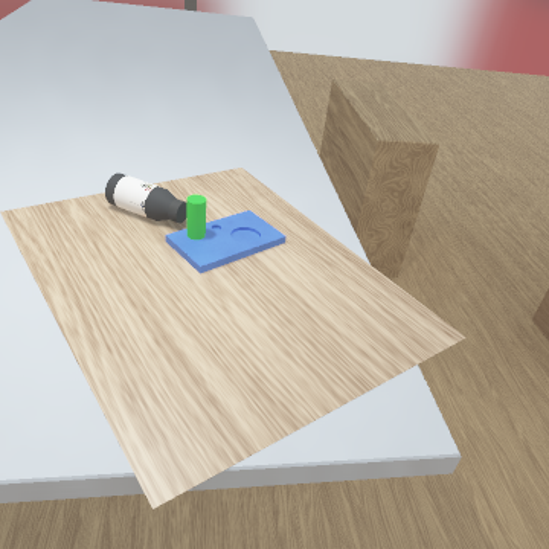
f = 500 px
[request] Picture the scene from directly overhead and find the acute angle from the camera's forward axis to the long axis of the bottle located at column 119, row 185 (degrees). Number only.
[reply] 68
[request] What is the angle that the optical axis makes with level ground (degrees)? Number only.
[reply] 36
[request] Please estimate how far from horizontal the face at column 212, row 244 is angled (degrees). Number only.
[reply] 1
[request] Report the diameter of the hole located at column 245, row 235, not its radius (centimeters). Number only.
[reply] 4.0
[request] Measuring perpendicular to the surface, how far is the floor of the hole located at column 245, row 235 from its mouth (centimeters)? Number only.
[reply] 0.5
